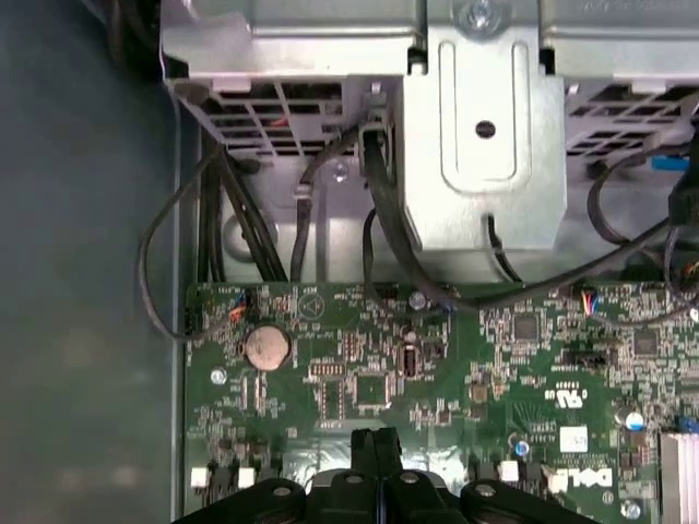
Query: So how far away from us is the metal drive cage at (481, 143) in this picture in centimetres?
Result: 12.8
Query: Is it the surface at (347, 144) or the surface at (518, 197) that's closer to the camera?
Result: surface at (518, 197)
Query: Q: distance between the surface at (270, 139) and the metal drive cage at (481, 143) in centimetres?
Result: 9.9
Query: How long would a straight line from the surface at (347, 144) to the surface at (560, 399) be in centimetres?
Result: 15.6
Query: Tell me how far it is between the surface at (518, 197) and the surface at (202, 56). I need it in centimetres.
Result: 10.4
